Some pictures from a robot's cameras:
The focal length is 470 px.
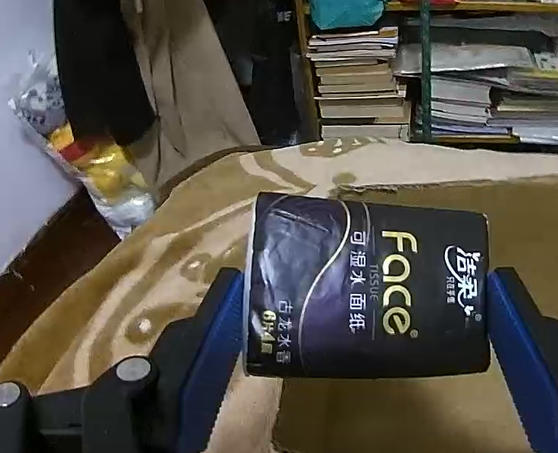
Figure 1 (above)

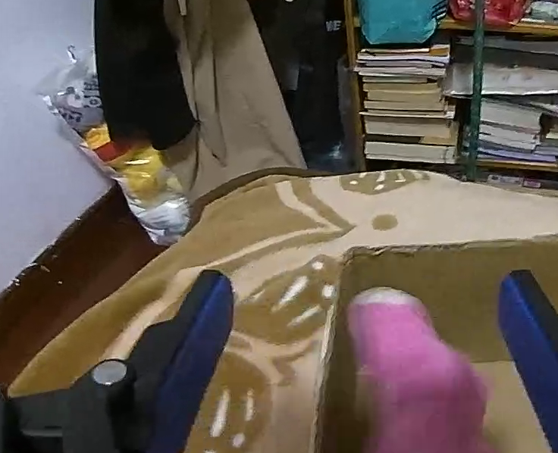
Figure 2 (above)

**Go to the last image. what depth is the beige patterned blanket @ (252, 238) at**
Roughly 17.7 inches from the viewpoint.

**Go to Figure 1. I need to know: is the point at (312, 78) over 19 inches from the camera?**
yes

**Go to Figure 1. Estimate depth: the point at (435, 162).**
The depth is 17.2 inches.

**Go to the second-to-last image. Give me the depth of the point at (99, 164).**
Close to 39.3 inches.

